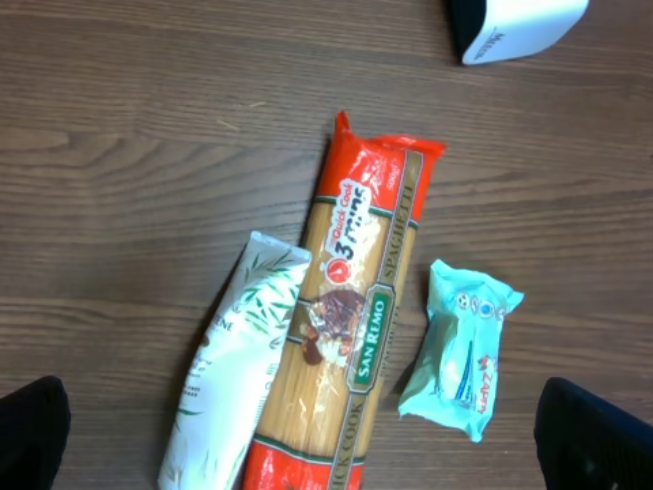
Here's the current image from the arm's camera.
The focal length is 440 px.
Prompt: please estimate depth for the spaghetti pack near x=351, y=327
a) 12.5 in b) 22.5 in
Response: a

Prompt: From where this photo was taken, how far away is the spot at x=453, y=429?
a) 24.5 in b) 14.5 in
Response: b

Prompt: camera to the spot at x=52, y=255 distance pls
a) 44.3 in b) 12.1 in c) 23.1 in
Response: b

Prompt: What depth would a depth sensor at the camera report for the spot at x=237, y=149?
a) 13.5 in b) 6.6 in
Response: a

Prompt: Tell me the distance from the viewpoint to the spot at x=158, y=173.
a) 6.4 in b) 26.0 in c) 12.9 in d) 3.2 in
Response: c

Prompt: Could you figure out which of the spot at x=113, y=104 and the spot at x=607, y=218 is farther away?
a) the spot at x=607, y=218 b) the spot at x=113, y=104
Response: a

